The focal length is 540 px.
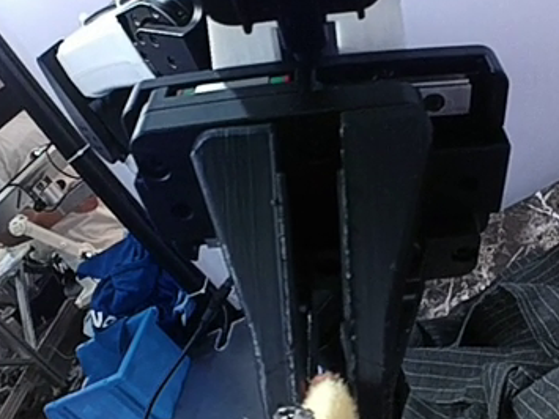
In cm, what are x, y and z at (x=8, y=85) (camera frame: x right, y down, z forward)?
(-39.7, -17.6, 70.7)

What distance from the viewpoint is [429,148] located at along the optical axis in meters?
0.115

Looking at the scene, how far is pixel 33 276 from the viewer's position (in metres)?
3.675

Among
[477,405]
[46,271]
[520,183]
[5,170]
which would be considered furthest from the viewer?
[46,271]

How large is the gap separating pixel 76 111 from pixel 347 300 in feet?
1.327

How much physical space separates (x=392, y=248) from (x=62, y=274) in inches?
157.70

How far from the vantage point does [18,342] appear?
3.331 m

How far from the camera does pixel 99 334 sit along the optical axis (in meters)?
0.847

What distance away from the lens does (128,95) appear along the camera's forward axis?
42.4 centimetres

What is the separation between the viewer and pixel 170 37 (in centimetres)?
24.4

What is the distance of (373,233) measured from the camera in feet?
0.360

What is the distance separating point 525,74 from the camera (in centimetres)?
58.7

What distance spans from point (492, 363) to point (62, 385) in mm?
3562

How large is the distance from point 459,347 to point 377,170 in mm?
358

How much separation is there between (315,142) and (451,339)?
0.402m

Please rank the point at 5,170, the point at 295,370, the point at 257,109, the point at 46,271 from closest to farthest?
the point at 295,370, the point at 257,109, the point at 5,170, the point at 46,271

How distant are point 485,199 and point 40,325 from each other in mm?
3960

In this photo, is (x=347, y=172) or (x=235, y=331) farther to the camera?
(x=235, y=331)

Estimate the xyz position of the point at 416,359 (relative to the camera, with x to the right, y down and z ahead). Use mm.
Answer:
(115, 129, 438)

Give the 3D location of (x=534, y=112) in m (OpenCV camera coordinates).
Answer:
(0.314, -0.120, 0.609)

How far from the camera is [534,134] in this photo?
62.2 centimetres

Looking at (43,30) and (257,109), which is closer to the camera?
(257,109)

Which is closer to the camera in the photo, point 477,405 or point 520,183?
point 477,405
